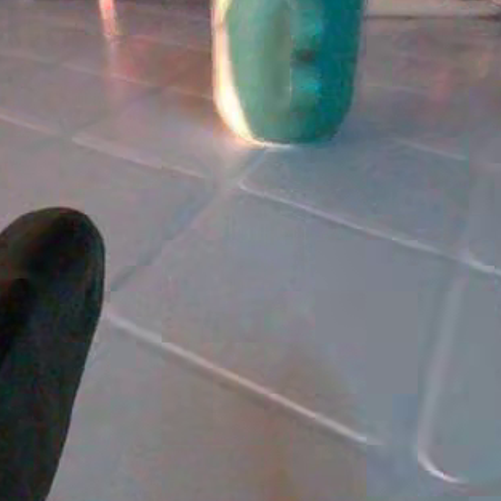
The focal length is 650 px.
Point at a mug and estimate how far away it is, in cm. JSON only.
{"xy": [287, 10], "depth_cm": 29.8}
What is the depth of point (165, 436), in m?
0.174
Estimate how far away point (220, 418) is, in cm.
18.0
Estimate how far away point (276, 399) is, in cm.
18.7
